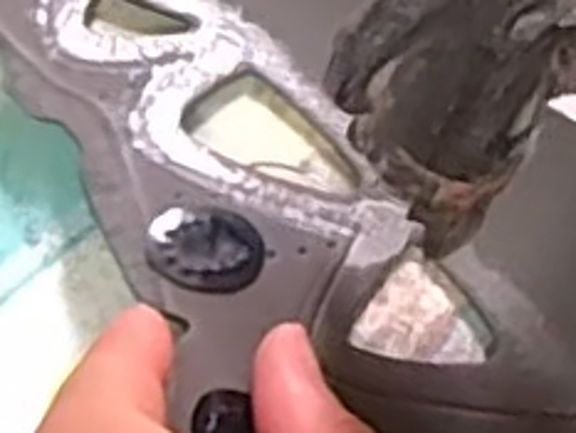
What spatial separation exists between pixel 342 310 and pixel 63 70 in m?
0.08

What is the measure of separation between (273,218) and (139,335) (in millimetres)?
62

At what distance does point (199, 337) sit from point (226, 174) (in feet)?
0.14

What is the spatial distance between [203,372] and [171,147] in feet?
0.18

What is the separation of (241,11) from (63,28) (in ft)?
0.13

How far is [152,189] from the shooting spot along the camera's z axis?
28.9 cm

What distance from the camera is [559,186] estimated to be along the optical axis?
0.29 metres

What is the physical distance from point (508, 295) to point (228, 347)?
6.1cm

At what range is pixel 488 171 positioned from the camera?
24.8 centimetres

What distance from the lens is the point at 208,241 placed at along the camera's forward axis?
0.28 meters

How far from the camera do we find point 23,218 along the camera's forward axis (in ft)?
0.99

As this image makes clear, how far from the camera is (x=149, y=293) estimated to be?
27.4 centimetres

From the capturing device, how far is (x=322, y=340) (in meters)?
0.28

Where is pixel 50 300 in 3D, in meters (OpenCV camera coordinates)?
(-0.049, 0.017, 0.292)

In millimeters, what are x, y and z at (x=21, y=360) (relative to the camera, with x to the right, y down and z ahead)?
(-54, 29, 285)

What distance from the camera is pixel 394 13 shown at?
203 mm

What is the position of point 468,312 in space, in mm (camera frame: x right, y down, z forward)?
(38, 20, 292)

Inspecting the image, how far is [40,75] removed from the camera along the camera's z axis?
0.30m
